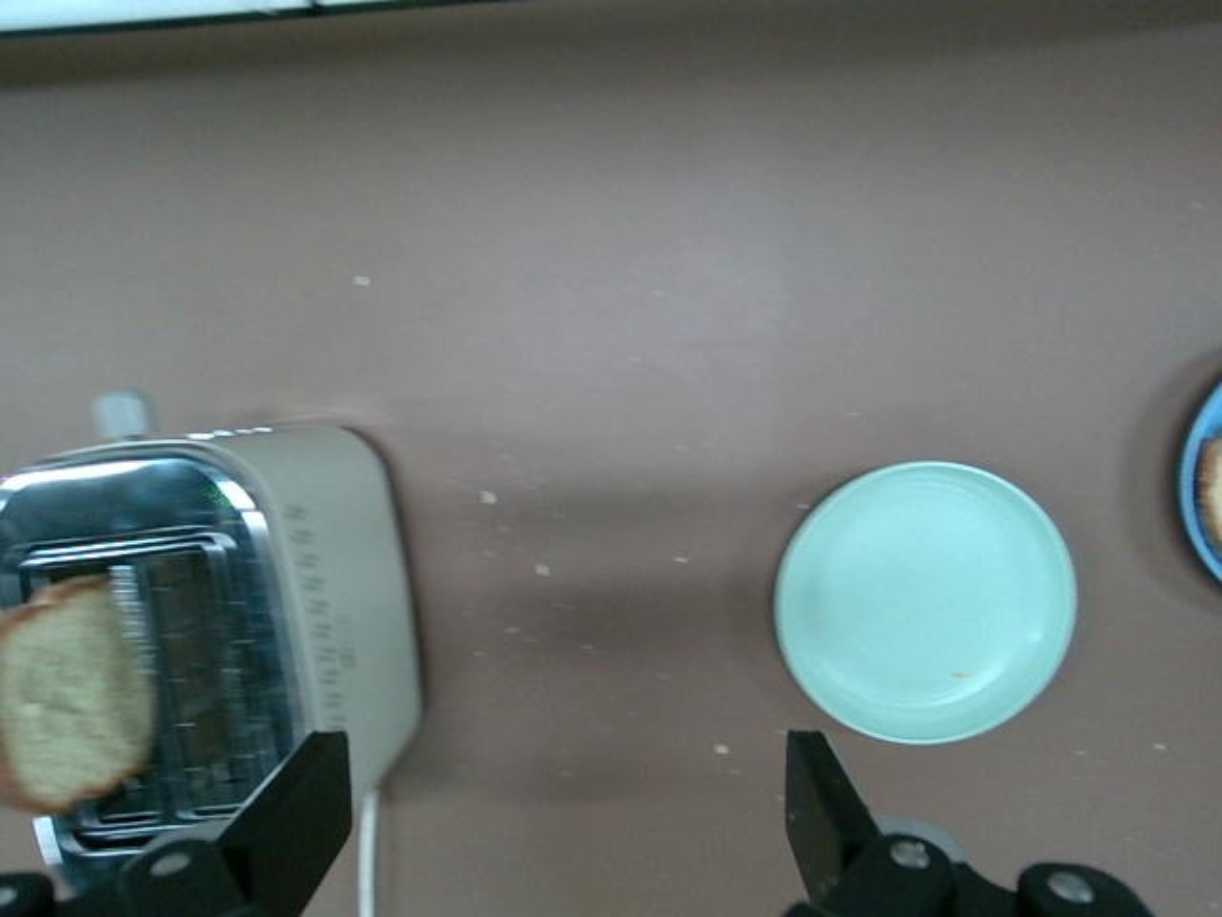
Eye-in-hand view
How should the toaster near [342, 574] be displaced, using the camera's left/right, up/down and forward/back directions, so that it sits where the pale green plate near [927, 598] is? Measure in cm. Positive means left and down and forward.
[-38.0, 2.9, 8.1]

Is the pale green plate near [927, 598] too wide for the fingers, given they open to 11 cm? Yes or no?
yes

